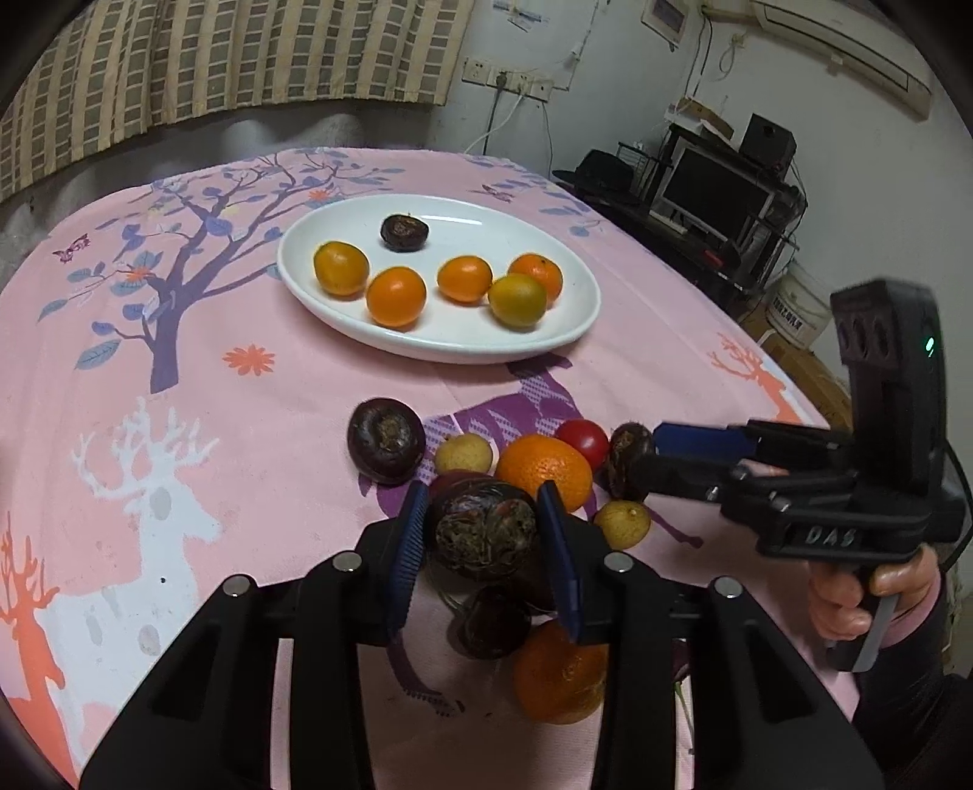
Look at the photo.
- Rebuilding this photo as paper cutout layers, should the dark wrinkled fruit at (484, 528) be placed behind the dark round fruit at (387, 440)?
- no
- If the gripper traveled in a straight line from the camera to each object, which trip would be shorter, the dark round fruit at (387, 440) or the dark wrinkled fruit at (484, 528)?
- the dark wrinkled fruit
